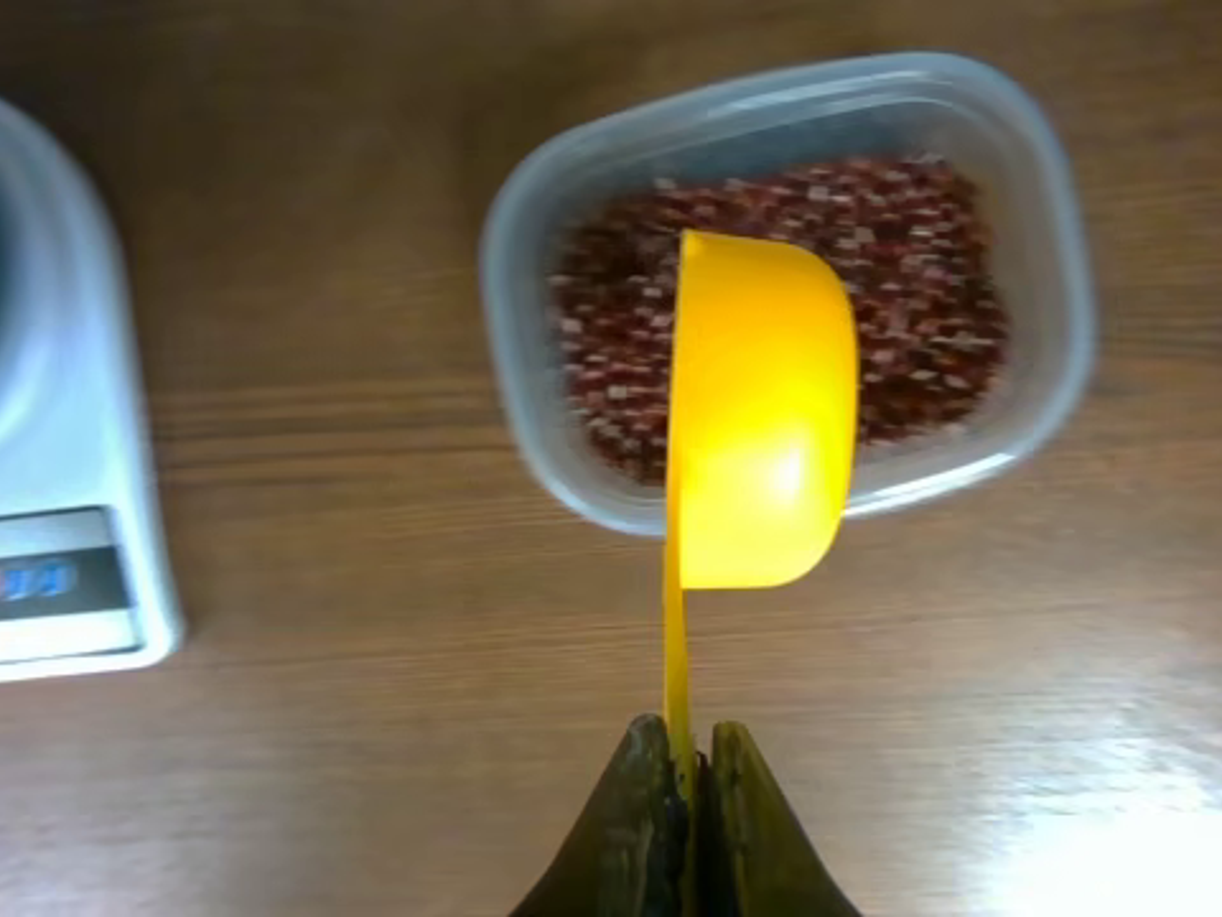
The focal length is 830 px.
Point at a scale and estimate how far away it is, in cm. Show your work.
Position in the image: (31, 569)
Opposite edges: (36, 126), (36, 676)
Apparent span = 676 - 126 = 550 px
True span: about 20.1 cm
Depth = focal length * true span / apparent span = 830 * 20.1 / 550 = 30.3 cm
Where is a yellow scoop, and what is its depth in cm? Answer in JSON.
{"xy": [762, 390], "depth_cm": 11.7}
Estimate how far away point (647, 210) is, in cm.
25.5
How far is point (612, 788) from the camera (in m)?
0.075
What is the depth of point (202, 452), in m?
0.314
